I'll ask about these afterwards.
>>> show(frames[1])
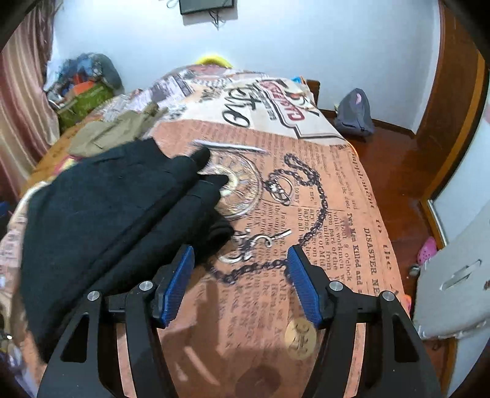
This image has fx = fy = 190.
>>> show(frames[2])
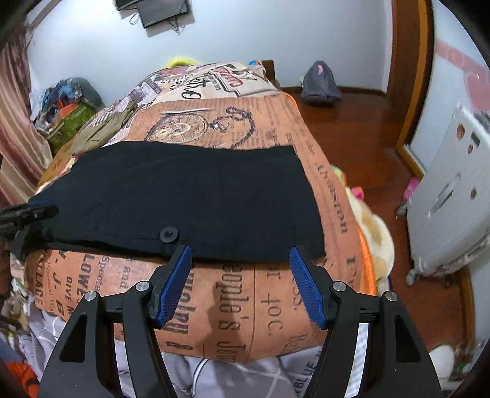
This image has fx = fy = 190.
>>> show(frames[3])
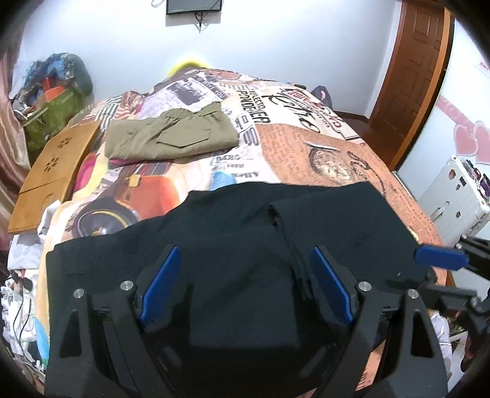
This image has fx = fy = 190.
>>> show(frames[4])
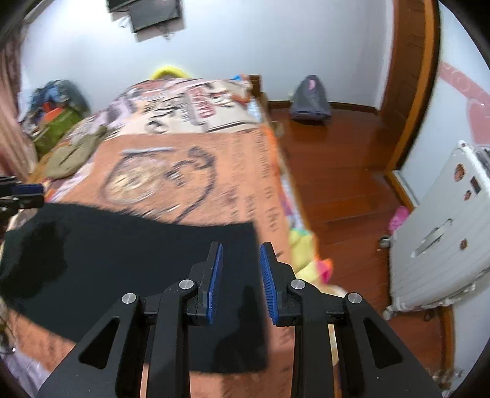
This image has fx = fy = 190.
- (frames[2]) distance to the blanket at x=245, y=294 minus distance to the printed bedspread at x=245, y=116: -0.222 m
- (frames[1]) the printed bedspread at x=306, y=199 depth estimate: 0.251 m
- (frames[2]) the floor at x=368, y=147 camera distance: 0.985 m
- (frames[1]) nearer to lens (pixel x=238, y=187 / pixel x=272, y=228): pixel x=272, y=228
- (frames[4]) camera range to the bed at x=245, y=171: 0.327 m
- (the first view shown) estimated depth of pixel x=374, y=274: 0.171 m
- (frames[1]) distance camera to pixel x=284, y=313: 0.148 m
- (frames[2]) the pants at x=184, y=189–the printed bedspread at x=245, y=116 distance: 0.250 m
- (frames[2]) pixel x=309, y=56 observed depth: 1.258 m
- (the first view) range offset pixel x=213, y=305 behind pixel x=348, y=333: 0.097 m
